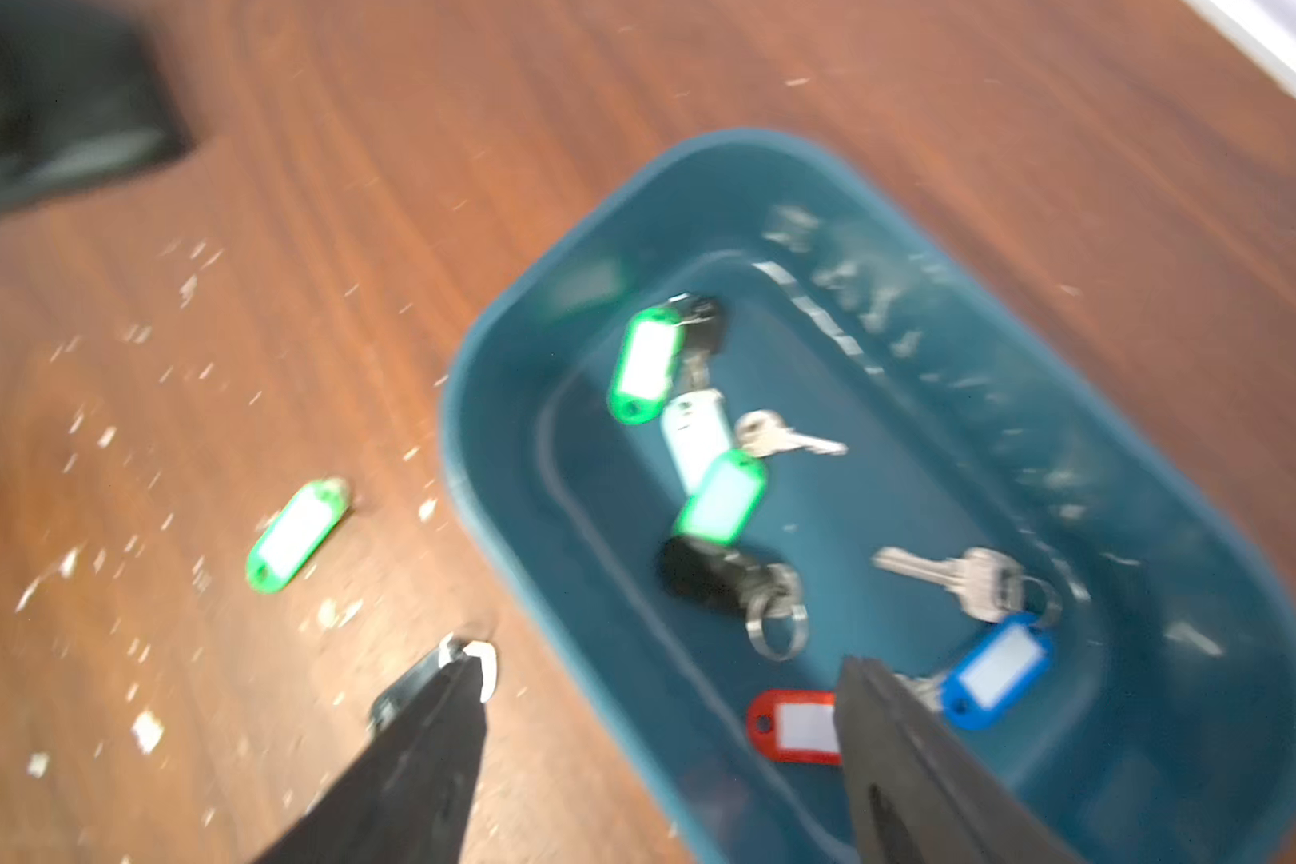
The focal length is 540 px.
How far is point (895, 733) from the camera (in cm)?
6.7
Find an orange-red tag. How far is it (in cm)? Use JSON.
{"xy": [792, 732], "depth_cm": 20.0}
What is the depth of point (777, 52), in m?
0.281
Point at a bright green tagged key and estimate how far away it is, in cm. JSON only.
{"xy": [653, 336], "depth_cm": 23.1}
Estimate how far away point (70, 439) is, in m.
0.256
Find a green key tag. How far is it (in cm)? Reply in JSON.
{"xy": [312, 512], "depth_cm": 23.4}
